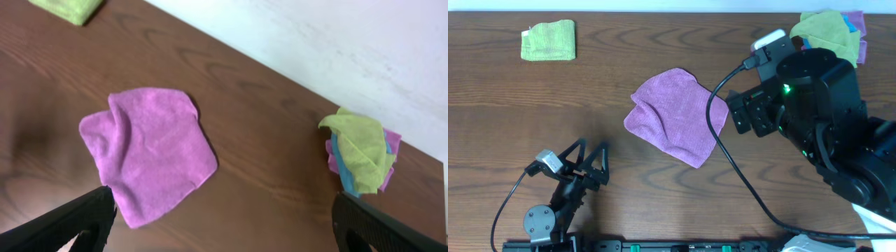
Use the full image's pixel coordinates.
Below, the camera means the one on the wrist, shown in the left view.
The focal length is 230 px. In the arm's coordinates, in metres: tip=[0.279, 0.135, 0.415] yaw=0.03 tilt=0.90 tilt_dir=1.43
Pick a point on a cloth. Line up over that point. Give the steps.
Cloth: at (151, 151)
Spot straight below the gripper: (178, 229)
Offset right in the image ≈ -0.076 m
Offset up in the image ≈ 0.159 m
Image right, in the arm's axes = (cos(yaw), sin(yaw)) = (cos(0.03), sin(0.03)) = (1.000, 0.030)
Image up, in the arm's axes = (-sin(yaw), cos(yaw)) = (-0.030, 1.000)
Move = offset right × image right + offset up × image up = -0.076 × (1.000, 0.030) + 0.159 × (-0.030, 1.000) = (-0.081, 0.157) m
Goal = tip + move = (0.279, 0.135) + (-0.081, 0.157) = (0.198, 0.292) m
Length of the move = √((-0.081)² + 0.157²) = 0.177 m
Already lined up (within 0.02 m)? 0.177 ≥ 0.02, so no
